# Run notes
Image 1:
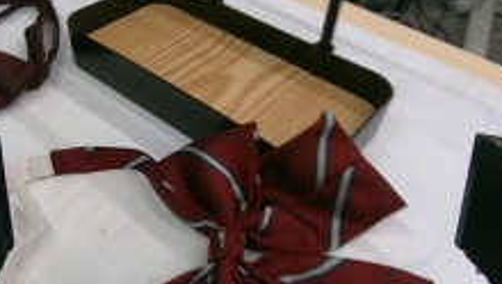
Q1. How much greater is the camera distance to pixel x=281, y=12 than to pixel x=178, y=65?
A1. Around 89 mm.

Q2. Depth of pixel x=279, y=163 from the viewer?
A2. Around 251 mm.

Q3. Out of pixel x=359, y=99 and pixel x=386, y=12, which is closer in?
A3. Pixel x=359, y=99.

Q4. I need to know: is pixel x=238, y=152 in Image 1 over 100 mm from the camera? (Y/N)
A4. Y.

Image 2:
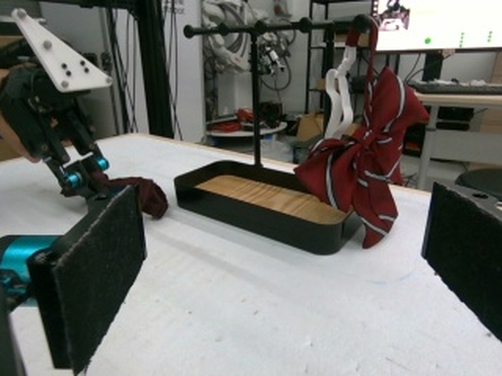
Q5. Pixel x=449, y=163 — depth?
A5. Around 2455 mm.

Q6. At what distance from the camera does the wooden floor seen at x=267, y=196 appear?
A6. Around 390 mm.

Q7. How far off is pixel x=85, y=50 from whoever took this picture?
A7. Around 2045 mm.

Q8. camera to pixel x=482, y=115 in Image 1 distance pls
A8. Around 346 mm.

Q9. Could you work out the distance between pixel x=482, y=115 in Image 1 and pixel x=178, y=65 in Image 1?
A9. Around 201 mm.

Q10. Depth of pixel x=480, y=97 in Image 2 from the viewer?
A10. Around 1207 mm.

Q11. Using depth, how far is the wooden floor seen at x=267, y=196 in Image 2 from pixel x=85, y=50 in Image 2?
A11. Around 2120 mm.

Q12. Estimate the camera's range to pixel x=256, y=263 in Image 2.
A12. Around 283 mm.

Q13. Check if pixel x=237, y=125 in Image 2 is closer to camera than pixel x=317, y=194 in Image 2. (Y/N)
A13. N.

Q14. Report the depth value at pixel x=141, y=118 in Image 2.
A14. Around 1767 mm.

